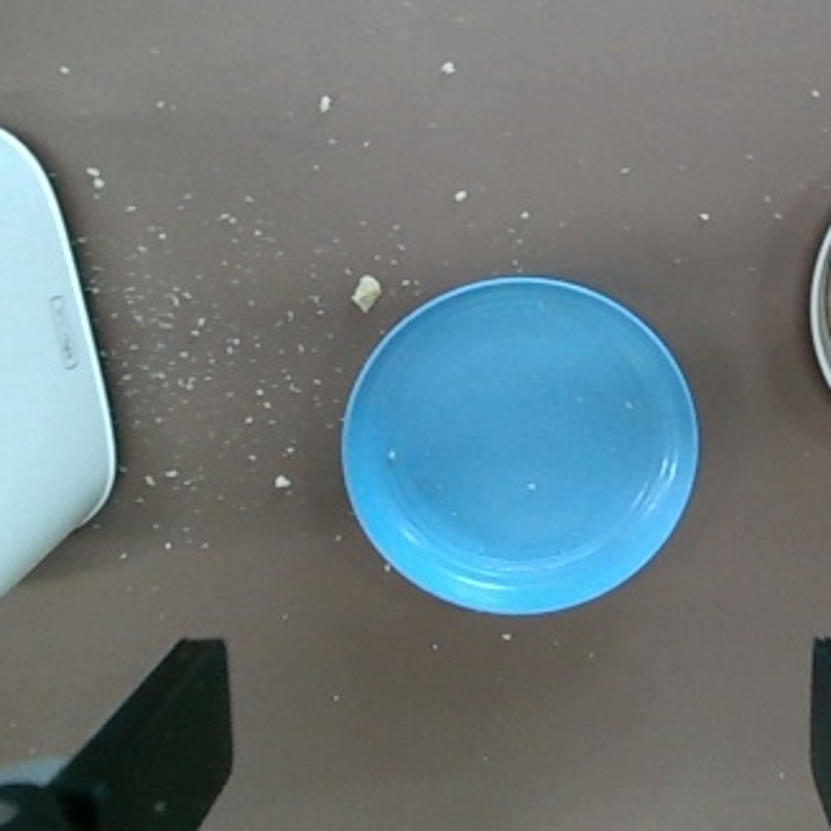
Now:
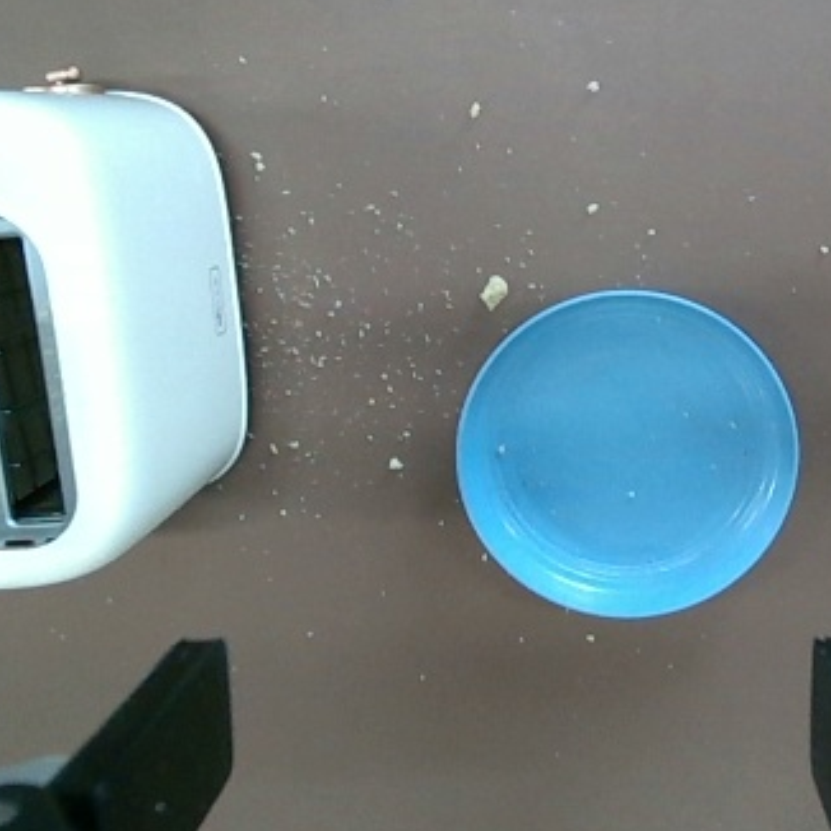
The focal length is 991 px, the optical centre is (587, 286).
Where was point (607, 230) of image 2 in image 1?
[479, 217]
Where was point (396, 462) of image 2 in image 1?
[282, 480]
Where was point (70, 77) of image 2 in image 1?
out of view
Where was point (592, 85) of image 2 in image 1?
[447, 67]
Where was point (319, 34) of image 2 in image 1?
[148, 35]
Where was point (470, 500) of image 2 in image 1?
[364, 512]
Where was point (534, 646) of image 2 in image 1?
[448, 652]
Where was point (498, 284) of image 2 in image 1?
[370, 284]
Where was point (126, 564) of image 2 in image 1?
[2, 620]
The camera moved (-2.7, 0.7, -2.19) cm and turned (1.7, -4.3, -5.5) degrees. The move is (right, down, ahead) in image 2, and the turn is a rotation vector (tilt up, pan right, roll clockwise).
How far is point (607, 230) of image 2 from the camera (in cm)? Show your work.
Same point in image 1: (479, 217)
Lens distortion: small
Corrected for the turn = (479, 217) rotated by (-1.7, 4.3, 5.5) degrees = (559, 240)
Disparity in x = 559 - 607 = -48 px
Pixels from centre = 559 - 587 = -28 px
Depth = (focal length * move right - pixels from centre * move ahead) / disparity = (991 * (-2.7) - (-28) * (-2.19)) / (-48) = (-2675.7 - 61.32) / (-48) = -2737.02 / (-48) = 57.0 cm
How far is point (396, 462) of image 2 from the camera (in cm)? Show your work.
Same point in image 1: (282, 480)
Lens distortion: small
Corrected for the turn = (282, 480) rotated by (-1.7, 4.3, 5.5) degrees = (342, 480)
Disparity in x = 342 - 396 = -54 px
Pixels from centre = 342 - 587 = -245 px
Depth = (focal length * move right - pixels from centre * move ahead) / disparity = (991 * (-2.7) - (-245) * (-2.19)) / (-54) = (-2675.7 - 536.55) / (-54) = -3212.25 / (-54) = 59.5 cm
